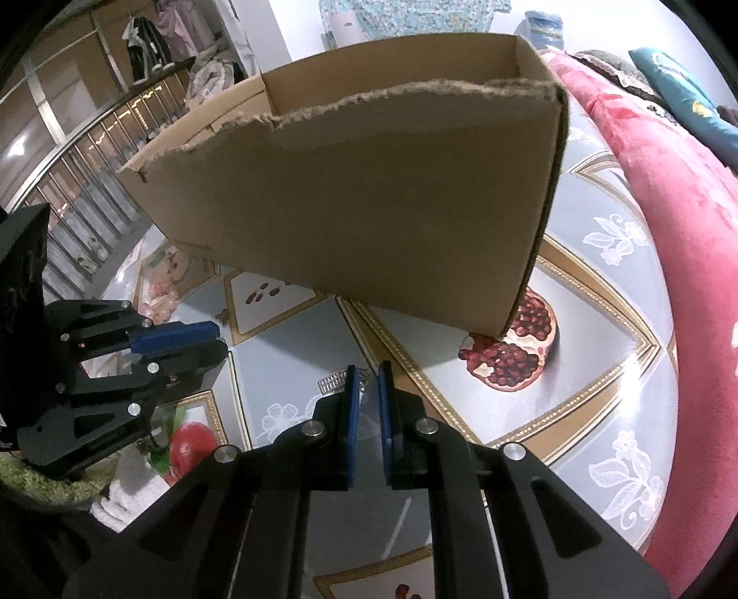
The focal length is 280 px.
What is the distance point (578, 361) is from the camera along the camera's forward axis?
0.338 feet

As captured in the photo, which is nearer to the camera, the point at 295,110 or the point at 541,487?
the point at 541,487

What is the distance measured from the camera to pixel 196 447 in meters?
0.126

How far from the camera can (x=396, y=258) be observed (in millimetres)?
105

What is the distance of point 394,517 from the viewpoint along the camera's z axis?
9.1 centimetres

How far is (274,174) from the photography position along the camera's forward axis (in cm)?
8.9

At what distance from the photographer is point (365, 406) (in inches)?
4.81

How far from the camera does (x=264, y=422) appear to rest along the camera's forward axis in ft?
0.418

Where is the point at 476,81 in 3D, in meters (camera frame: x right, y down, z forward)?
(0.097, -0.195, 0.176)

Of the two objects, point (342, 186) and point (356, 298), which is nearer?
point (342, 186)

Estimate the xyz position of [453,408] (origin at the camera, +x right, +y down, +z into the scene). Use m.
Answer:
(0.038, 0.045, 0.112)

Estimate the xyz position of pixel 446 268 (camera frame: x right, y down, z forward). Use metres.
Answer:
(0.029, -0.013, 0.097)

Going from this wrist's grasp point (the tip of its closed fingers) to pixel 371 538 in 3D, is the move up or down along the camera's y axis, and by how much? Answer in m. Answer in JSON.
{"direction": "down", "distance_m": 0.060}

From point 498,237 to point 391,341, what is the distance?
78 mm

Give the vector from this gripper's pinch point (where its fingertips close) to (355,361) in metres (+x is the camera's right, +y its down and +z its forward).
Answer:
(-0.006, -0.009, 0.007)

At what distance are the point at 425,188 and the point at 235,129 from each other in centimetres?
6.5

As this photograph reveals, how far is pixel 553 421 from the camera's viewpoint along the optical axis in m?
0.094

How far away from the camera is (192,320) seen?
0.597 ft

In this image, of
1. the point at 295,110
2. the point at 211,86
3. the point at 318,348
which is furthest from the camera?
the point at 211,86

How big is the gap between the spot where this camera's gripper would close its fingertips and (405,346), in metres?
0.025

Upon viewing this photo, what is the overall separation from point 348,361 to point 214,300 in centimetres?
11.8

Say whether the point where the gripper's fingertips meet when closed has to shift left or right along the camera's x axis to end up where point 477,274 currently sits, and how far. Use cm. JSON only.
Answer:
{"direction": "right", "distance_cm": 3.7}

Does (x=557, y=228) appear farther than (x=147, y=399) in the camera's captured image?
Yes

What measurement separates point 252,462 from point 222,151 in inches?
4.19

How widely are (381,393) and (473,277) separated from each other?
0.052m

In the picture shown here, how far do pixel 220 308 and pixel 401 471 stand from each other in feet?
0.545

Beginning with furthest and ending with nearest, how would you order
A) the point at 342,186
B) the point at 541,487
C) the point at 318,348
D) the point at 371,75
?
1. the point at 371,75
2. the point at 318,348
3. the point at 342,186
4. the point at 541,487
